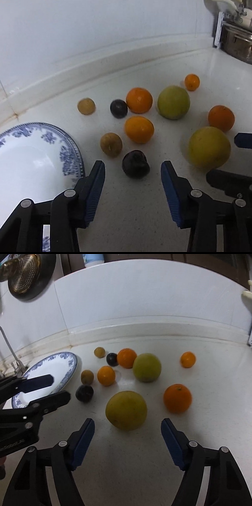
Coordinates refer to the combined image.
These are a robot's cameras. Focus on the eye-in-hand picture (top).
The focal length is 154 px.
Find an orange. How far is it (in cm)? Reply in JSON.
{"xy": [139, 129], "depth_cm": 18.1}
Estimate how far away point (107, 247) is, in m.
0.107
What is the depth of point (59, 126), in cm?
22.2
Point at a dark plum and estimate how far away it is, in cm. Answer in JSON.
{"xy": [136, 163], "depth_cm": 15.0}
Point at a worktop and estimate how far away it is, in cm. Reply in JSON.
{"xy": [129, 226], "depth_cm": 12.3}
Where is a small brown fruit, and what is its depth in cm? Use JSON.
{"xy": [111, 144], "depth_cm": 17.0}
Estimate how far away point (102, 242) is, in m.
0.111
